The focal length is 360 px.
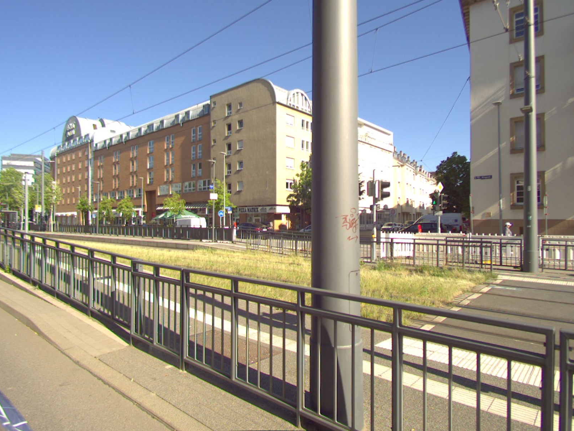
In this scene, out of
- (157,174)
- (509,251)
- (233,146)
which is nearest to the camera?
(509,251)

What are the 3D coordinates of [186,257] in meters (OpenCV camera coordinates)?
(-4.28, 1.72, 15.02)

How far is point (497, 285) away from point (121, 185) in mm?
74874

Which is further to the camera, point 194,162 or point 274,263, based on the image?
point 194,162

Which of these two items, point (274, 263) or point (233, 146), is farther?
point (233, 146)

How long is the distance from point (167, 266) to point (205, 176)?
43832 mm

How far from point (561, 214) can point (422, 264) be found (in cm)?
1231

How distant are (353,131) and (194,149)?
59.5 meters

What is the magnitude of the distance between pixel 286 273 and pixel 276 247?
24.9 feet

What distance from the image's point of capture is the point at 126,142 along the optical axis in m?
71.0

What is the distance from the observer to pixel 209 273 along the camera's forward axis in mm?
10319

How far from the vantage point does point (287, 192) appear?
4563 centimetres

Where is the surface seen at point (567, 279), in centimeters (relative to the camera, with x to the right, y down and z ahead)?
(715, 160, 943)

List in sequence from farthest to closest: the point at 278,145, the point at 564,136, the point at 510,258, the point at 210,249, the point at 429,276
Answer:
the point at 278,145 > the point at 564,136 > the point at 210,249 > the point at 510,258 > the point at 429,276

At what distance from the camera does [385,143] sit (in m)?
72.1

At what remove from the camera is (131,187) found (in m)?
69.6

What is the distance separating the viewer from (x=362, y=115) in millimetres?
2471

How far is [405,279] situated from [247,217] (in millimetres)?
40978

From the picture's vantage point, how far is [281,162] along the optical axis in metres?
44.7

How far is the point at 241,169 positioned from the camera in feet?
158

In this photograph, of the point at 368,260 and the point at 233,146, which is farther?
the point at 233,146

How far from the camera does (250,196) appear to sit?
46.7m

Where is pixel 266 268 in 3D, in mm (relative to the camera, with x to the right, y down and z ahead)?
(-650, 1628, 11291)
